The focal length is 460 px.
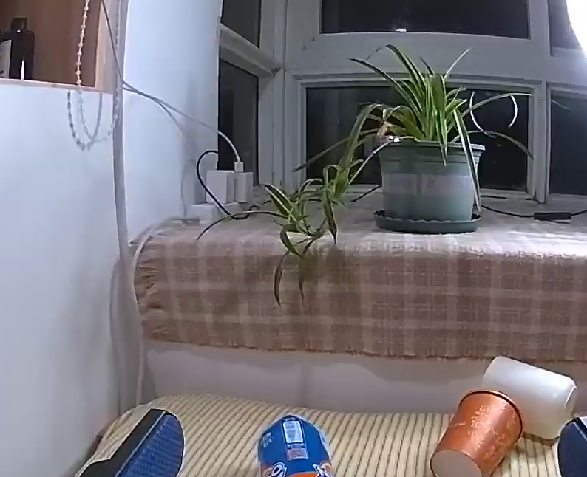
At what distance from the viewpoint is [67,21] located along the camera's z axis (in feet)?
1.71

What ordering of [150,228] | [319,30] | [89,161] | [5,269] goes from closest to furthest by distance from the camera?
1. [5,269]
2. [89,161]
3. [150,228]
4. [319,30]

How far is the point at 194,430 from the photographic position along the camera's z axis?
475 millimetres

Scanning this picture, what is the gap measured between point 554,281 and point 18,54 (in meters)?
0.73

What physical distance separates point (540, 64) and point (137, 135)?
1.03 m

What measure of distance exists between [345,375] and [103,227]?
1.159 ft

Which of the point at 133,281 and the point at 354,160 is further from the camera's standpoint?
the point at 133,281

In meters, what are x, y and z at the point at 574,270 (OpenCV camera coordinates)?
(0.307, 0.029, 0.432)

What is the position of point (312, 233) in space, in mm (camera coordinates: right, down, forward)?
(20, -5, 482)

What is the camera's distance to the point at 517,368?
1.390 feet

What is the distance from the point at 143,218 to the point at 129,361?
0.637ft

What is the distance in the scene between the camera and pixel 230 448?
1.434 feet

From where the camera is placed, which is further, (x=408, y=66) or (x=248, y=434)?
(x=408, y=66)

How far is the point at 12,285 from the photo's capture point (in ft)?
1.30

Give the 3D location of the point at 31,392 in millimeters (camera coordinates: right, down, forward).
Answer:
(-285, 150, 407)

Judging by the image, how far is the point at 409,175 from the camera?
566mm

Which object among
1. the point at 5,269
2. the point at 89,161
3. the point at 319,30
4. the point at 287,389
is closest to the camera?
the point at 5,269

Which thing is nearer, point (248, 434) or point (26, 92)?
point (26, 92)

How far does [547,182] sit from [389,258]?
2.812 ft

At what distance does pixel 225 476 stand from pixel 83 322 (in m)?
0.25

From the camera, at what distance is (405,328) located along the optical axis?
49.3 cm

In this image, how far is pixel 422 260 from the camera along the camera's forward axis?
1.571 ft

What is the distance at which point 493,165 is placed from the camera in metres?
1.17
